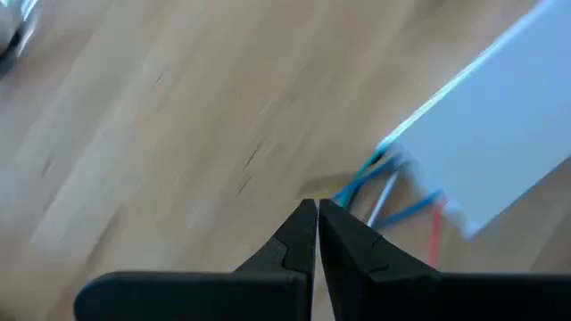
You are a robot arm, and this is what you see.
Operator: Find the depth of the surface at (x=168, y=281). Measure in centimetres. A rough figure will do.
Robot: 3
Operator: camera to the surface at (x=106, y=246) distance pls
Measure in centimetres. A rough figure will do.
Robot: 18
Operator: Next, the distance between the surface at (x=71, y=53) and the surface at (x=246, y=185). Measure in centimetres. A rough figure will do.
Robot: 16
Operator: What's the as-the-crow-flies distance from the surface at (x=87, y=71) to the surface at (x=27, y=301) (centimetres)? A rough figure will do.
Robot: 16
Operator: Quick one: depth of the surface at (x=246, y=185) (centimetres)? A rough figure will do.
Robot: 18
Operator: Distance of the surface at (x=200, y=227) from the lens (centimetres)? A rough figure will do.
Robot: 18
